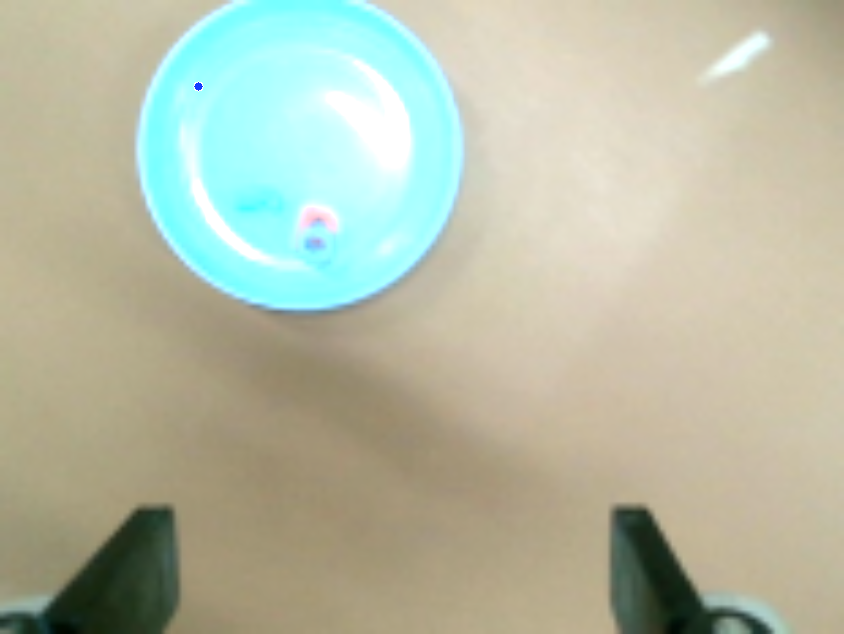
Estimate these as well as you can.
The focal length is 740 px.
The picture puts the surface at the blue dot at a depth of 471 millimetres.
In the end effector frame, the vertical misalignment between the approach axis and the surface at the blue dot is 136 millimetres up.
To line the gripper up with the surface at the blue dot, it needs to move 146 millimetres to the left.
